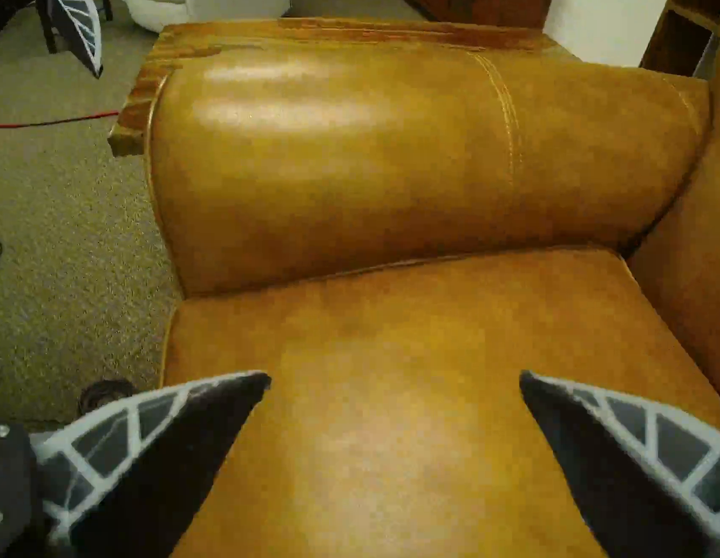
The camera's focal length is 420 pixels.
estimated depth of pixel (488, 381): 336 mm
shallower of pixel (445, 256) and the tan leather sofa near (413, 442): The tan leather sofa near (413, 442)
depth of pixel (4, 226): 1238 mm
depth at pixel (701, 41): 1136 mm
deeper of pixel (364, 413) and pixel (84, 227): Pixel (84, 227)
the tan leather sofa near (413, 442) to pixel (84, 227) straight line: 1334 mm
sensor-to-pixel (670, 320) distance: 434 mm
